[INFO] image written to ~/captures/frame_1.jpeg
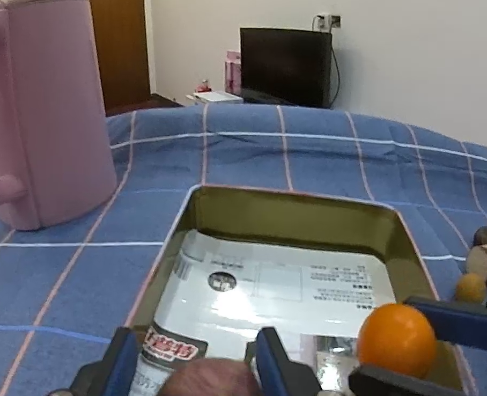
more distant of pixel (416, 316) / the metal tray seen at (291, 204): the metal tray seen at (291, 204)
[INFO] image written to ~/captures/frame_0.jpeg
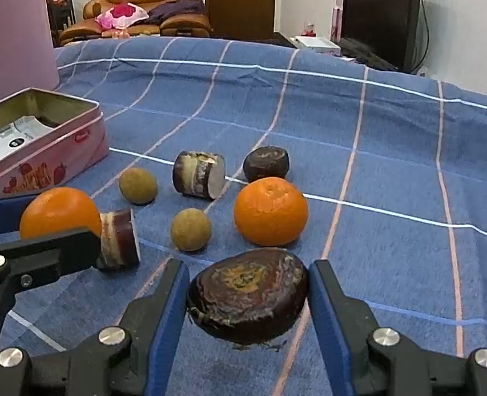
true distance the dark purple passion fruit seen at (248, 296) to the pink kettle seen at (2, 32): 50.9 cm
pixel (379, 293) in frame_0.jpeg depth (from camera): 18.8 cm
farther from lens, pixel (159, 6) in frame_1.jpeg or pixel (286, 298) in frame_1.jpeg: pixel (159, 6) in frame_1.jpeg
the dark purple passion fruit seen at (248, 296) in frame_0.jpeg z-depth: 10.8 cm
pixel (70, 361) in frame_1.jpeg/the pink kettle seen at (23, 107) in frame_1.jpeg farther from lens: the pink kettle seen at (23, 107) in frame_1.jpeg
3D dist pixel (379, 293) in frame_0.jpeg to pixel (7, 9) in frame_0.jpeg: 54.9 cm
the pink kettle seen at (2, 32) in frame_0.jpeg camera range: 37.1 cm
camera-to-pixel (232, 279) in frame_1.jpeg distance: 21.2 cm
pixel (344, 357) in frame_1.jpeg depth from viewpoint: 16.1 cm
